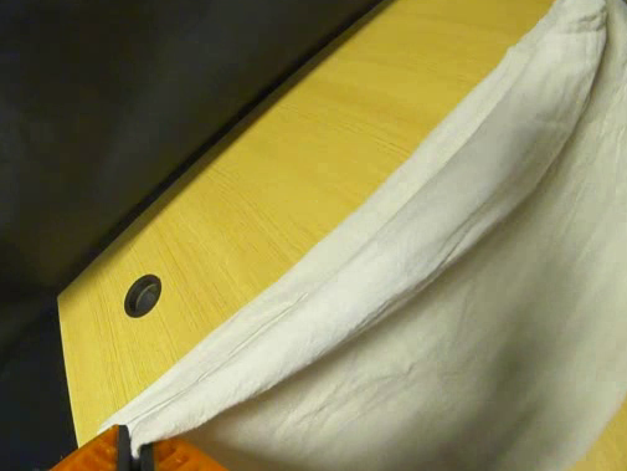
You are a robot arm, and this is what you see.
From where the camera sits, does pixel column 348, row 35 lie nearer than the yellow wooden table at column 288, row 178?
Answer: No
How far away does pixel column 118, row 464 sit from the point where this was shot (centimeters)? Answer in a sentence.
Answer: In camera coordinates, pixel column 118, row 464 has a depth of 8.8cm.
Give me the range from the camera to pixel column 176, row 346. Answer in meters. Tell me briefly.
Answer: The depth of pixel column 176, row 346 is 0.330m.
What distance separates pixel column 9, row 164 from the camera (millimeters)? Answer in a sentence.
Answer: The range from the camera to pixel column 9, row 164 is 289mm.
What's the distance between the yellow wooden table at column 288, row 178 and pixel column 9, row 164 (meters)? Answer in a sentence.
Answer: The segment joining the yellow wooden table at column 288, row 178 and pixel column 9, row 164 has a length of 0.278m.
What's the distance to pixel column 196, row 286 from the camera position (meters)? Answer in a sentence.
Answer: The camera sees pixel column 196, row 286 at a depth of 0.366m.
